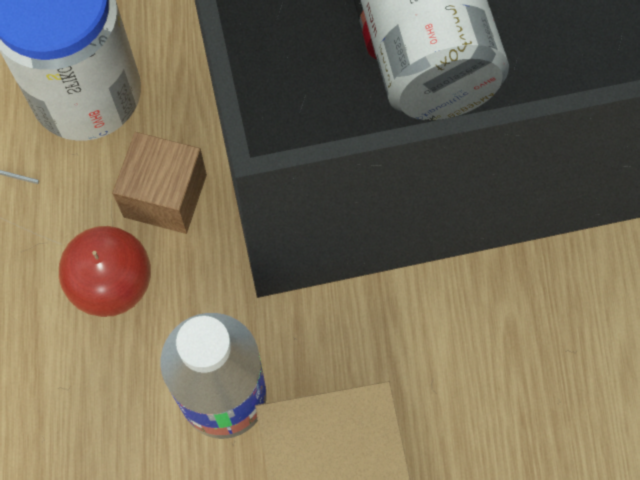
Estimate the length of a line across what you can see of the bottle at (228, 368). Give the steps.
True size: about 5.7 cm
Endpoints: (175, 398), (258, 352)
Size in pixels = sqrt((258 - 175)^2 + (398 - 352)^2) = 95 px
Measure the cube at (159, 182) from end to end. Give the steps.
True size: about 6.4 cm
Endpoints: (149, 223), (170, 141)
Size in pixels = sqrt((170 - 149)^2 + (223 - 141)^2) = 85 px
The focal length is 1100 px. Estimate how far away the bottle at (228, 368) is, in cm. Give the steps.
Depth = focal length * true size / size in pixels = 1100 * 5.7 / 95 = 66.0 cm
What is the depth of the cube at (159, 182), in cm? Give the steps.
Depth = focal length * true size / size in pixels = 1100 * 6.4 / 85 = 82.8 cm
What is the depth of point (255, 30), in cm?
86.1
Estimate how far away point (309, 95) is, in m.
0.842
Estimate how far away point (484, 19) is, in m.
0.700
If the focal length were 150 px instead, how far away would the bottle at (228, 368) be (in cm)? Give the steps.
Depth = focal length * true size / size in pixels = 150 * 5.7 / 95 = 9.0 cm
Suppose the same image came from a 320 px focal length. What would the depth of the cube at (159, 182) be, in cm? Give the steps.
Depth = focal length * true size / size in pixels = 320 * 6.4 / 85 = 24.1 cm
